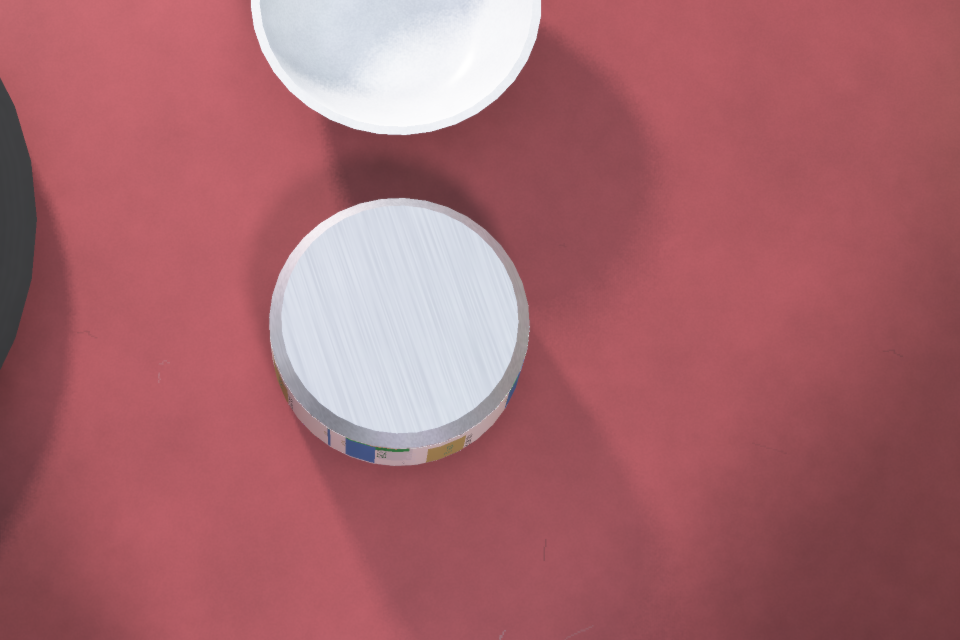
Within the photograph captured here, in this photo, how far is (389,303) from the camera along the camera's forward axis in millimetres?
732

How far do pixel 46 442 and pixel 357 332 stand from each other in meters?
0.113

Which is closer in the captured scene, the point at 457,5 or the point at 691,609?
the point at 691,609

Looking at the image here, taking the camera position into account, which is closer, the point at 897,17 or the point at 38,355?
the point at 38,355

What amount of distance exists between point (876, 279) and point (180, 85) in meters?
0.252

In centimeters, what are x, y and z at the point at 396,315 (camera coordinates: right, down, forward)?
(-2.7, -0.1, 73.1)

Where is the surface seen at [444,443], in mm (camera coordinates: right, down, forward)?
(-11, 40, 728)

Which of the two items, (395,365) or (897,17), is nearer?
(395,365)

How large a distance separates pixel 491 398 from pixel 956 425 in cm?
16.5

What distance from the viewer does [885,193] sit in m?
0.790

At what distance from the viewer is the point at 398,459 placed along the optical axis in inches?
29.09

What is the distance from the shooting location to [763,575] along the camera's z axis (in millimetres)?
750

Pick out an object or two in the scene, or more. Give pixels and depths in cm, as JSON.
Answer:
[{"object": "can", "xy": [398, 331], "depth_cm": 73.0}]

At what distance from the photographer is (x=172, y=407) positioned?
2.475ft

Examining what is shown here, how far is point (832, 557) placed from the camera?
29.65 inches

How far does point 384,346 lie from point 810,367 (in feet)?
0.494

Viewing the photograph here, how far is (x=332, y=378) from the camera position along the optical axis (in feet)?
2.375

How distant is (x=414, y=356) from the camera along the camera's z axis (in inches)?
28.65
